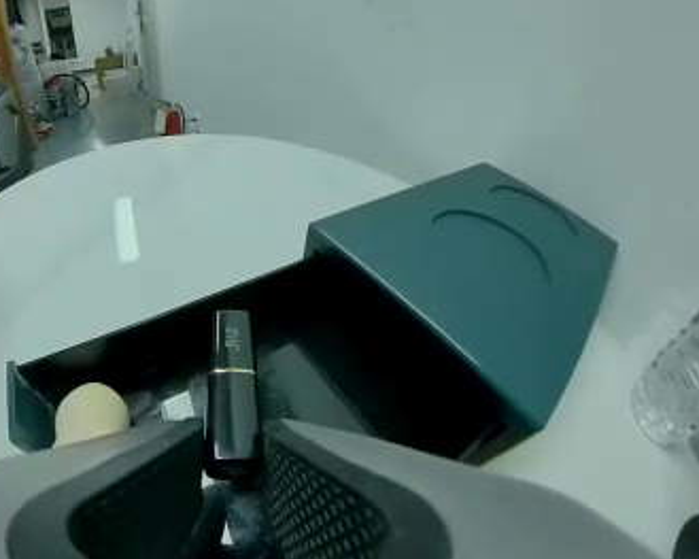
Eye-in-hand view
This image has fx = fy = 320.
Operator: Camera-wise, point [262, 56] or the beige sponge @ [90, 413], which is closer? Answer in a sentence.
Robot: Of point [262, 56] and the beige sponge @ [90, 413], the one in front from the camera's view is the beige sponge @ [90, 413].
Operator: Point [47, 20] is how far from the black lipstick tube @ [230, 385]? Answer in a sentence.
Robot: A straight line from the black lipstick tube @ [230, 385] to point [47, 20] would be 581.1 cm long.
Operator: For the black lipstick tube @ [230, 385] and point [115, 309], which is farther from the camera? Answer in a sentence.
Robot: In terms of distance to the camera, between the black lipstick tube @ [230, 385] and point [115, 309] the larger belongs to point [115, 309].
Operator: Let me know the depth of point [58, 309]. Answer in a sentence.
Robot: The range from the camera to point [58, 309] is 16.7 cm.
